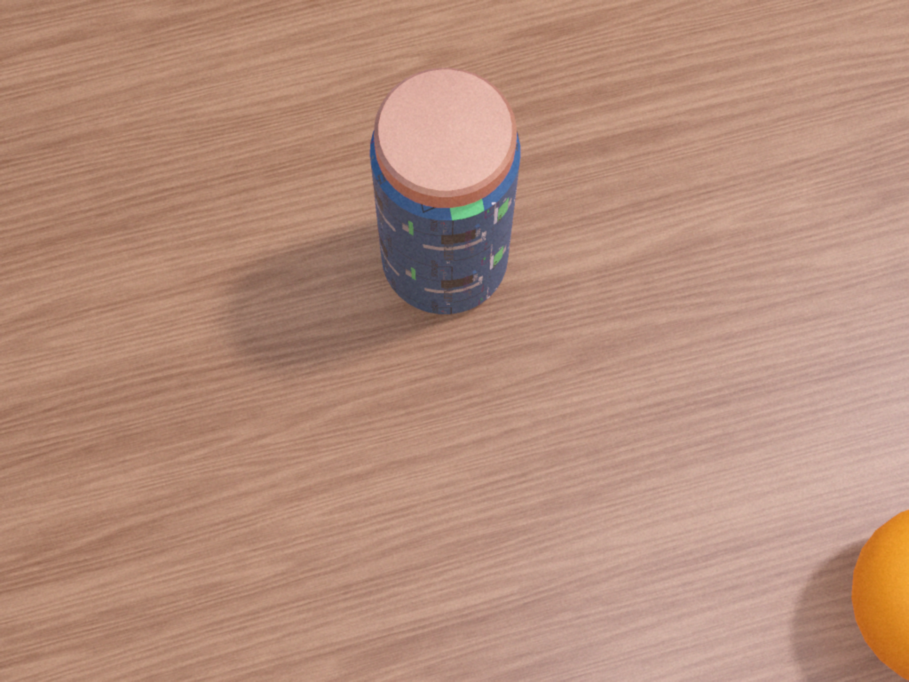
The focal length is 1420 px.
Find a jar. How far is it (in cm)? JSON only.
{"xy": [445, 188], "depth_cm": 56.8}
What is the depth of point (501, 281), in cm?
70.3
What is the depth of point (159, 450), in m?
0.682
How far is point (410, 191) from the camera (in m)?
0.573
